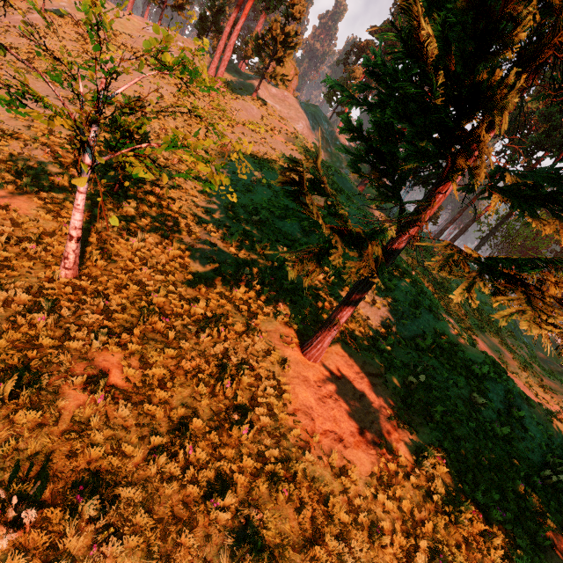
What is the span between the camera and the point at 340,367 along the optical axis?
29.1 feet

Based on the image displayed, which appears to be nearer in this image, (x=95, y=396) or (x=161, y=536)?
(x=161, y=536)

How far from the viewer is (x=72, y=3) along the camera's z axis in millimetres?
28047

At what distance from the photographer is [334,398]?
25.1ft

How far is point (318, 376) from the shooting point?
8070 mm

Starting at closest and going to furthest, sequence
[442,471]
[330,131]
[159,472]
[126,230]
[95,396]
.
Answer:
[159,472], [95,396], [442,471], [126,230], [330,131]

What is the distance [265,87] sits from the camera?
1467 inches

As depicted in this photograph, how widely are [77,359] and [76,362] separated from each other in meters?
0.09

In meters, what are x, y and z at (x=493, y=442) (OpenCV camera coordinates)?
(6.68, 5.08, 8.85)

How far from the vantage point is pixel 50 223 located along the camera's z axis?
8828 millimetres

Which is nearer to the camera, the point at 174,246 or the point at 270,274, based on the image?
the point at 174,246

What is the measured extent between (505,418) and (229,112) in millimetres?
26553

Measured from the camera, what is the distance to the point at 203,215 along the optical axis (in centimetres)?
1321

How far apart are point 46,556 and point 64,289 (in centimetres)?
548

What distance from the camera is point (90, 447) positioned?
15.2 feet

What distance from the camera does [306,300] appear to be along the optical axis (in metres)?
10.7

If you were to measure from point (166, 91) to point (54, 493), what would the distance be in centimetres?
2321

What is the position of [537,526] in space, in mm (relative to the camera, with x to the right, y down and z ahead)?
(6465, 6198, 7121)

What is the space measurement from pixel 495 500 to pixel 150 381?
8.56m

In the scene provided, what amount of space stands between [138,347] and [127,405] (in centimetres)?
137

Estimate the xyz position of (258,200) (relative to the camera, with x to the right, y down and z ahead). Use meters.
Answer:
(-1.27, -4.45, 15.38)

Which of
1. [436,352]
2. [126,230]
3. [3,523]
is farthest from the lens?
[436,352]

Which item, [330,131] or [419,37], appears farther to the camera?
[330,131]
